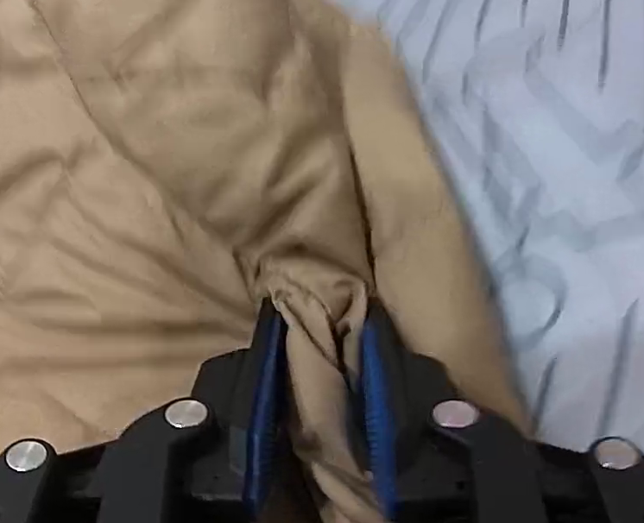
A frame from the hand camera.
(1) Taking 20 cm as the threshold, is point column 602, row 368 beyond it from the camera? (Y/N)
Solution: N
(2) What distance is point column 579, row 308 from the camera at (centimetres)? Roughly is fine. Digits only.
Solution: 13
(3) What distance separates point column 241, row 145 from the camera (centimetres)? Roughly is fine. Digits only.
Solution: 13
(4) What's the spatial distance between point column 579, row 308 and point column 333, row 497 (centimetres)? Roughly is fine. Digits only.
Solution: 8
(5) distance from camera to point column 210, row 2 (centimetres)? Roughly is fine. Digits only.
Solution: 13
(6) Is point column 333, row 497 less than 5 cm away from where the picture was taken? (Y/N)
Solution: N
